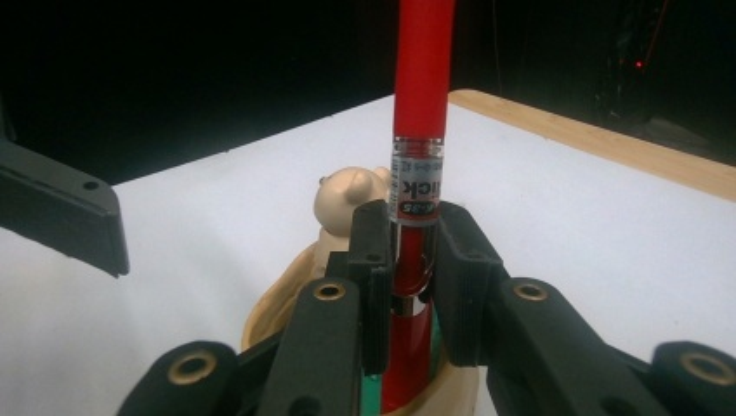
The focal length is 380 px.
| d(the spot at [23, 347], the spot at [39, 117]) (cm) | 64 |
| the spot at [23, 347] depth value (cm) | 20 |
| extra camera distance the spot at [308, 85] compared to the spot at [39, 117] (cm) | 32 |
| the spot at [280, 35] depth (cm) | 88 |
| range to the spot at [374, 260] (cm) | 7 |
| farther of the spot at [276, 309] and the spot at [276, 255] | spot at [276, 255] |
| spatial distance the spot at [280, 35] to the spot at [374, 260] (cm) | 93 |
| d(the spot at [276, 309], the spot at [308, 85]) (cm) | 93 |
